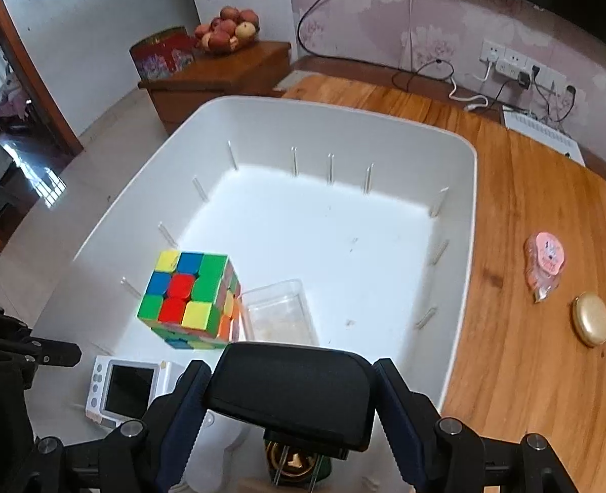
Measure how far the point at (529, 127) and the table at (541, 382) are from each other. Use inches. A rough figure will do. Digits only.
39
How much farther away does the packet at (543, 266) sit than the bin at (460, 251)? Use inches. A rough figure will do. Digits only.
2
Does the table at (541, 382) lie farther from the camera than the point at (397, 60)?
no
